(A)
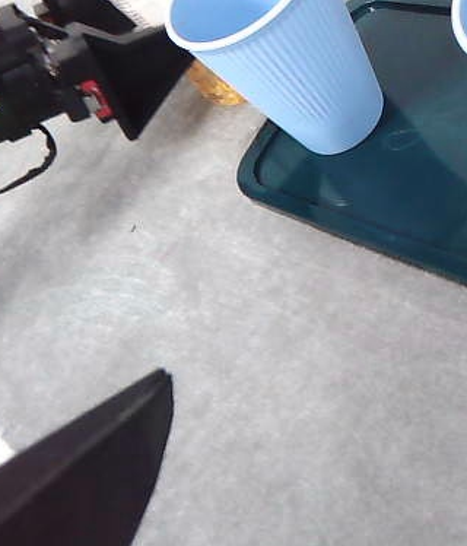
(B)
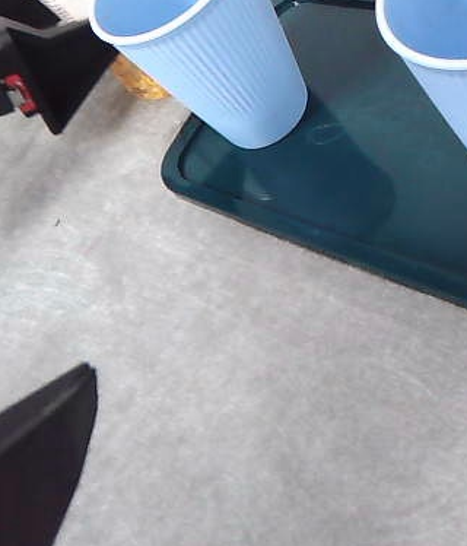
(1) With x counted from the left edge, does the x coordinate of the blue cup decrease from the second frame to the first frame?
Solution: no
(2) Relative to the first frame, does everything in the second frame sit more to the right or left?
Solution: left
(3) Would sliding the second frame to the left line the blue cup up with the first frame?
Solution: no
